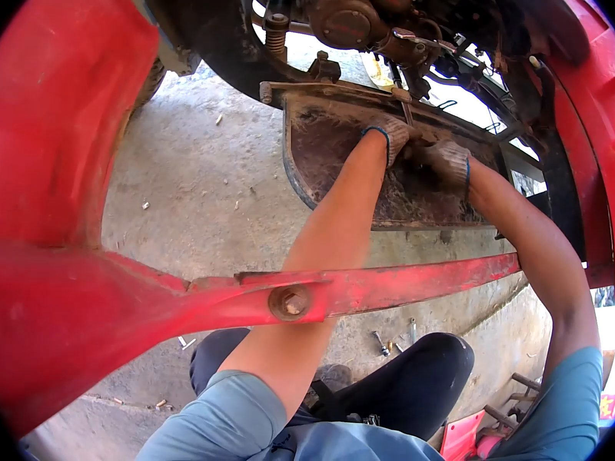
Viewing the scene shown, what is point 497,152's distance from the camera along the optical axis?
53.1 centimetres

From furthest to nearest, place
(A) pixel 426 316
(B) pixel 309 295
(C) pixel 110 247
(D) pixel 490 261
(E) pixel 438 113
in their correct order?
(A) pixel 426 316
(C) pixel 110 247
(E) pixel 438 113
(D) pixel 490 261
(B) pixel 309 295

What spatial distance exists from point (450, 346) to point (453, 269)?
265 mm

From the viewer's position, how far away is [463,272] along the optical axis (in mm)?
172

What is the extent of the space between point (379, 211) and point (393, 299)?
279mm

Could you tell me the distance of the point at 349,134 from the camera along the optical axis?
1.364ft

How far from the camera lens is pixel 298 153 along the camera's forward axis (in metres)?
0.38

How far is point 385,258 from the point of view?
0.73 metres

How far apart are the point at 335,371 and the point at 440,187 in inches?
22.52

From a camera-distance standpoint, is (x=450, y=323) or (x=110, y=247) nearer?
(x=110, y=247)

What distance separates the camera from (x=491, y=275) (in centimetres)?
19.2

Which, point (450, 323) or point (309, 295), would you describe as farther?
point (450, 323)

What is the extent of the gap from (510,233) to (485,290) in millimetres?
920

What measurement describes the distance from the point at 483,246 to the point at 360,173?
0.98 m

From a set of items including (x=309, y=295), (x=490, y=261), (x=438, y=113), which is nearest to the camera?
(x=309, y=295)

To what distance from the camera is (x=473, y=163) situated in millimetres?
275

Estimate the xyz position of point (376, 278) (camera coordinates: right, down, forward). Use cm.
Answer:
(4.2, 3.0, 13.9)

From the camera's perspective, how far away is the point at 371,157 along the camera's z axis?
0.32m

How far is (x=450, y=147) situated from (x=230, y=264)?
56.9cm

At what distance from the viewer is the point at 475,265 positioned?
0.18 meters

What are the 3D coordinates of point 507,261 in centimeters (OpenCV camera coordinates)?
(24.0, 3.9, 20.8)

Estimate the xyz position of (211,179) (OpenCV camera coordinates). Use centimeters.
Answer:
(-28.0, -14.6, 63.8)
